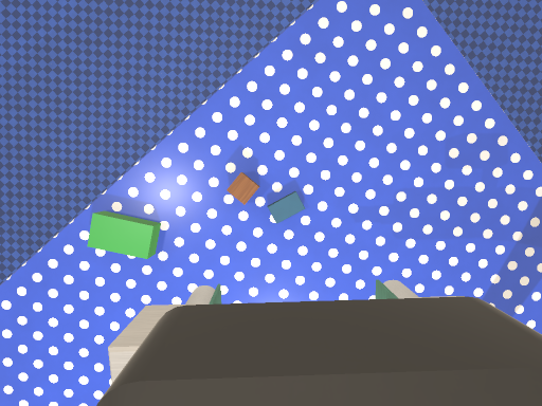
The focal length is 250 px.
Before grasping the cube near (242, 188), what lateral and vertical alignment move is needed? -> left: 5.2 cm, up: 4.1 cm
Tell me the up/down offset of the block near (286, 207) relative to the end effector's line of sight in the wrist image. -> up: 1.0 cm
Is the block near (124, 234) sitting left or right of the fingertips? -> left
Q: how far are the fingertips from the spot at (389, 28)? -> 43.2 cm
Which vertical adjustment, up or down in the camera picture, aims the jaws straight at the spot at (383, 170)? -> up
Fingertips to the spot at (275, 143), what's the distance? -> 29.7 cm
